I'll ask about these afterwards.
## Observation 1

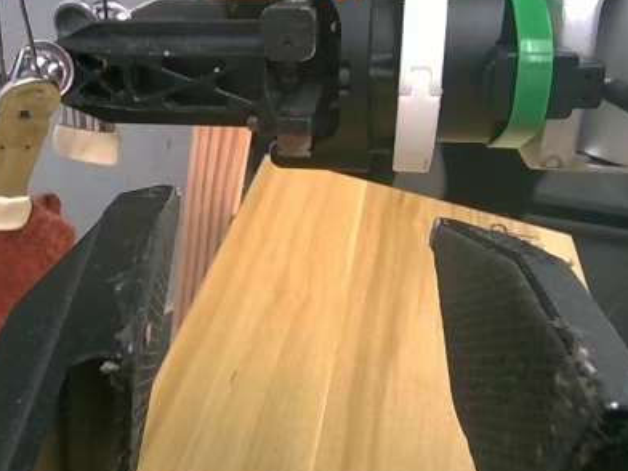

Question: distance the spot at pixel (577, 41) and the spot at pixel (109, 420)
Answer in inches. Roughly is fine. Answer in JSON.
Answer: {"estimate_in": 5}

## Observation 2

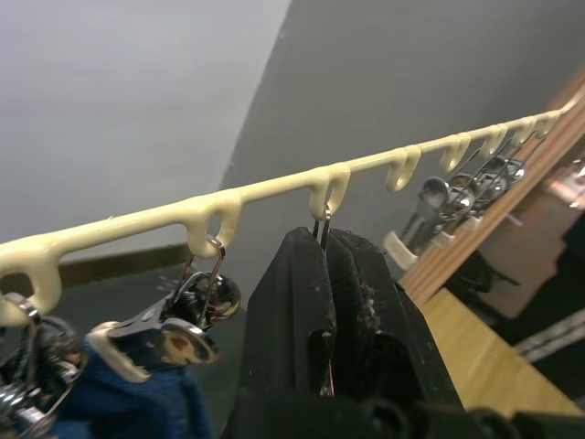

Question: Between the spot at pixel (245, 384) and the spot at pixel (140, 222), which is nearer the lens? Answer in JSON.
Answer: {"estimate": "spot at pixel (245, 384)"}

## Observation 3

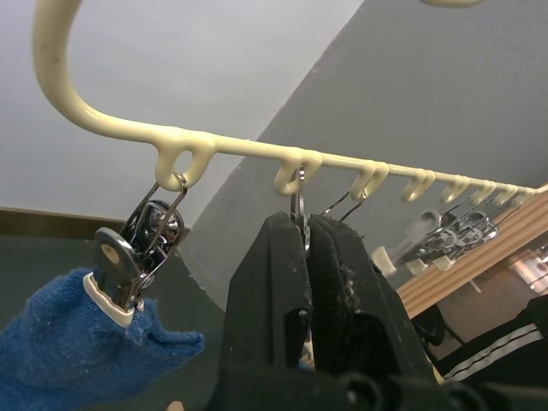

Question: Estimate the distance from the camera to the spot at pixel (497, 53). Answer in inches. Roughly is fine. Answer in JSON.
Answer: {"estimate_in": 23}

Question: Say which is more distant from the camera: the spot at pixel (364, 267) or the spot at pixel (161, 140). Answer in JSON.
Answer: {"estimate": "spot at pixel (161, 140)"}

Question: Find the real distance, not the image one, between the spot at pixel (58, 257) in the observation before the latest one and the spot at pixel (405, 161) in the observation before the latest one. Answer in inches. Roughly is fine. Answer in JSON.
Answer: {"estimate_in": 4}

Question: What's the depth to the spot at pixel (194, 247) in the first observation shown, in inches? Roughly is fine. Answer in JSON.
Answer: {"estimate_in": 24}

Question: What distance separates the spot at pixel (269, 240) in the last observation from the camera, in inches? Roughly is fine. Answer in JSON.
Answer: {"estimate_in": 3}

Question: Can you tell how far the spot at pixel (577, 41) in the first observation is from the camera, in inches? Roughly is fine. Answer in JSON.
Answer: {"estimate_in": 6}

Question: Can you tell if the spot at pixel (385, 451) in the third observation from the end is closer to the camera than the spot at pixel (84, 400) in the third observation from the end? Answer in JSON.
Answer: {"estimate": false}

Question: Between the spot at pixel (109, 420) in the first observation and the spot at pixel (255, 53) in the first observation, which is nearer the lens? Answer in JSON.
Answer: {"estimate": "spot at pixel (109, 420) in the first observation"}

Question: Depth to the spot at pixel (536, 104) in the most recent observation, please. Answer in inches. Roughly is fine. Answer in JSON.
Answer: {"estimate_in": 22}

